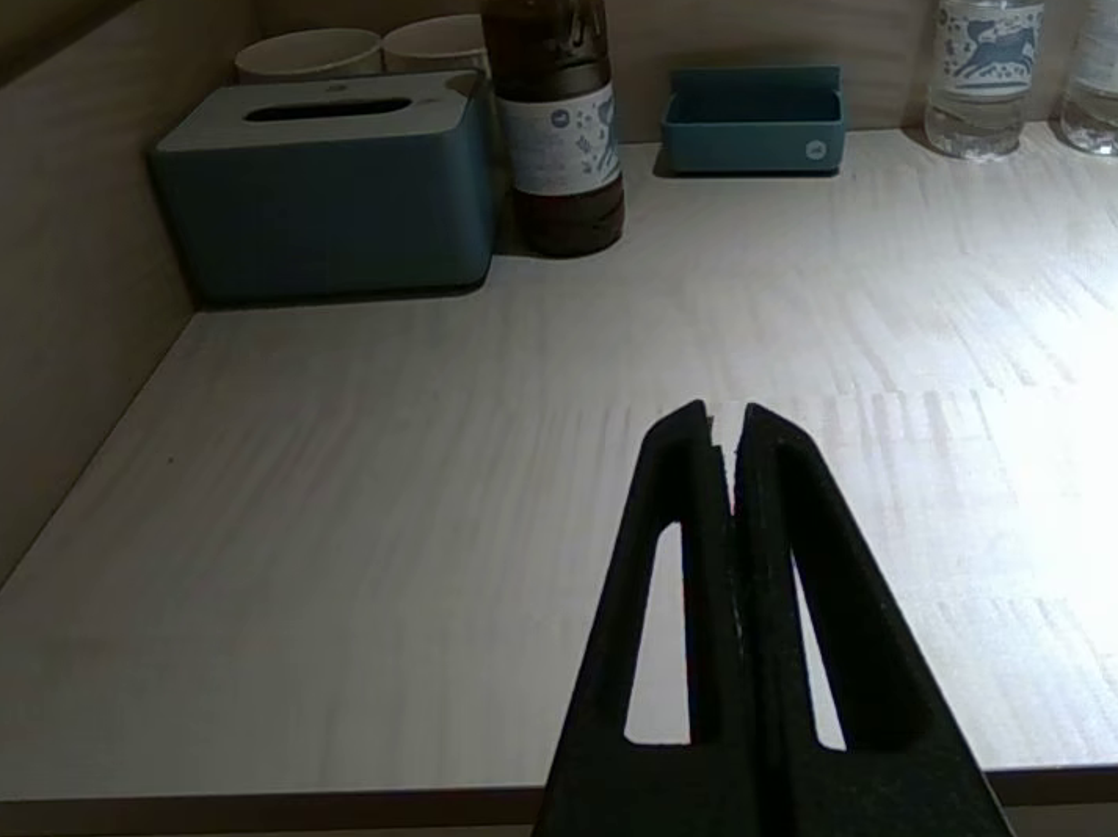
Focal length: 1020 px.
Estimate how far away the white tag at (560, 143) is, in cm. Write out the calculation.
Physical span ≈ 5.9 cm
Edges: (508, 149), (617, 137)
Apparent span = √((617 - 508)² + (149 - 137)²) = 110 px
Depth = focal length · physical span / apparent span = 1020 · 5.9 / 110 = 54.7 cm
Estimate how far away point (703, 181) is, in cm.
66.0
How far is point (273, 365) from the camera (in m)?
0.515
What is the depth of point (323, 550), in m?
0.403
